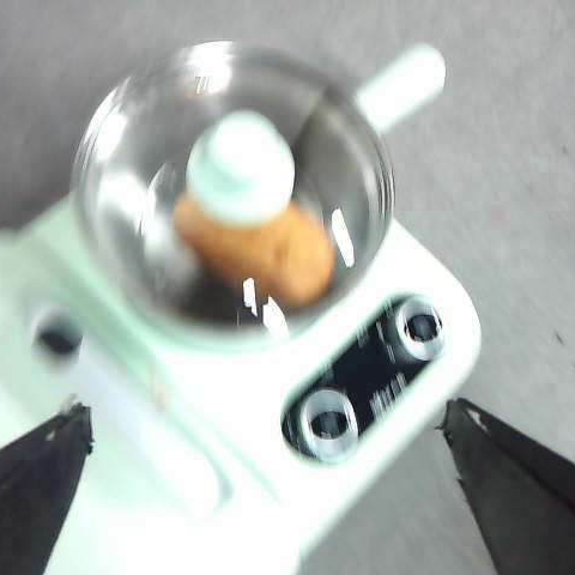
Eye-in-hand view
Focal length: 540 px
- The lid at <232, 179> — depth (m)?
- around 0.234 meters
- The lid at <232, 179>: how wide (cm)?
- around 15.3 centimeters
